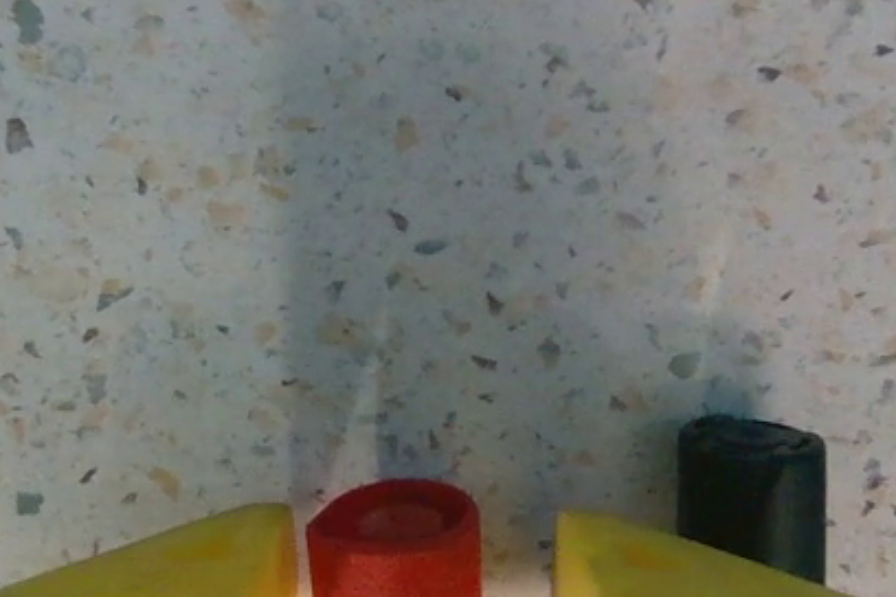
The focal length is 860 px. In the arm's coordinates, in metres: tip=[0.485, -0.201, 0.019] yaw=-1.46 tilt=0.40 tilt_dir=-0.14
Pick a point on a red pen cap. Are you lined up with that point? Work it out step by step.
Red pen cap: at (394, 547)
Spot straight below the gripper: (422, 554)
Offset right in the picture ~ -0.003 m
Offset up in the picture ~ 0.005 m
Picture right, in the arm's axes = (cos(yaw), sin(yaw)) = (cos(-1.46), sin(-1.46)) = (0.111, -0.994)
Picture up, in the arm's axes = (-sin(yaw), cos(yaw)) = (0.994, 0.111)
Move = offset right * picture right + offset up * picture up = -0.003 * (0.111, -0.994) + 0.005 * (0.994, 0.111) = (0.005, 0.004) m
Goal = tip + move = (0.485, -0.201) + (0.005, 0.004) = (0.490, -0.197) m
Distance to move = sqrt(0.005**2 + 0.004**2) = 0.006 m
Lined up (within 0.02 m)? 0.006 < 0.02, so yes
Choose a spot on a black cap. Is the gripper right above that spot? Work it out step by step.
Black cap: at (749, 472)
Spot straight below the gripper: (422, 554)
Offset right in the picture ~ 0.032 m
Offset up in the picture ~ 0.011 m
Picture right, in the arm's axes = (cos(yaw), sin(yaw)) = (cos(-1.46), sin(-1.46)) = (0.111, -0.994)
Picture up, in the arm's axes = (-sin(yaw), cos(yaw)) = (0.994, 0.111)
Move = offset right * picture right + offset up * picture up = 0.032 * (0.111, -0.994) + 0.011 * (0.994, 0.111) = (0.014, -0.031) m
Goal = tip + move = (0.485, -0.201) + (0.014, -0.031) = (0.499, -0.232) m
Distance to move = sqrt(0.014**2 + (-0.031)**2) = 0.034 m
Lined up (within 0.02 m)? 0.034 >= 0.02, so no
